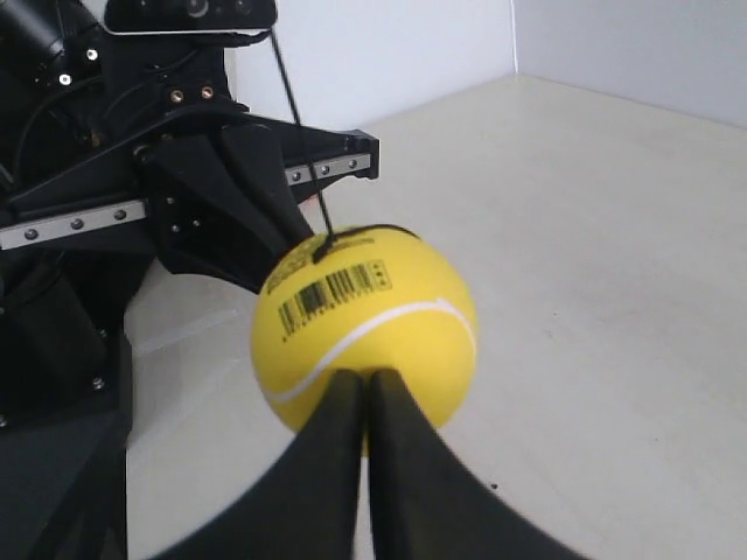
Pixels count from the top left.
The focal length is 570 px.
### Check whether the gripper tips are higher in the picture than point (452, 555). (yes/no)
yes

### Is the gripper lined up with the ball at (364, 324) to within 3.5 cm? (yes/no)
yes

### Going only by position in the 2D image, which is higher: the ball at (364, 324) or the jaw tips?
the ball at (364, 324)

